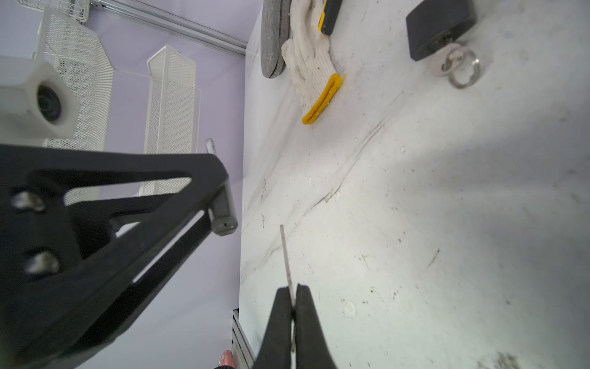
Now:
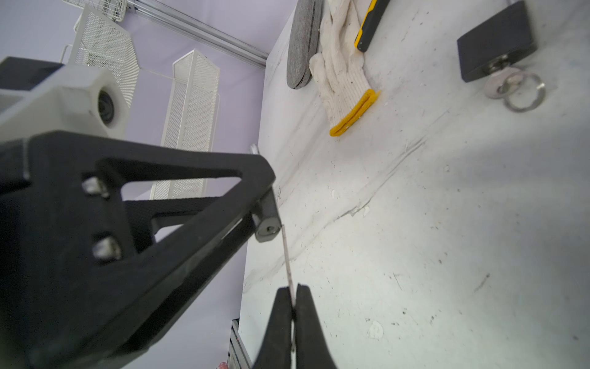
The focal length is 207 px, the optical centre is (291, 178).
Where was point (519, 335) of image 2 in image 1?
[463, 303]
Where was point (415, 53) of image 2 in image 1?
[374, 33]
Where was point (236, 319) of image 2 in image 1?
[236, 309]
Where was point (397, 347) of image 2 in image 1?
[367, 323]
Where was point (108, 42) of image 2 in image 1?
[75, 45]
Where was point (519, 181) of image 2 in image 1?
[462, 158]
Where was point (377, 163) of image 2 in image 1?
[345, 148]
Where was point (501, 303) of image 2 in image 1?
[449, 275]
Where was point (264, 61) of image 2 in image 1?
[243, 50]
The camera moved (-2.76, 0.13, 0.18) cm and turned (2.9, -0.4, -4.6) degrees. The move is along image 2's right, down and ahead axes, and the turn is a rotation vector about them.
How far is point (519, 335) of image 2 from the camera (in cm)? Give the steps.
In image 1: (463, 303)
Lens distortion: small, but non-square pixels can throw off triangulation
Estimated depth ~ 10.3 cm
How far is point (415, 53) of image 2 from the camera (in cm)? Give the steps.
In image 1: (374, 33)
Lens distortion: small, but non-square pixels can throw off triangulation
Estimated depth ~ 17.8 cm
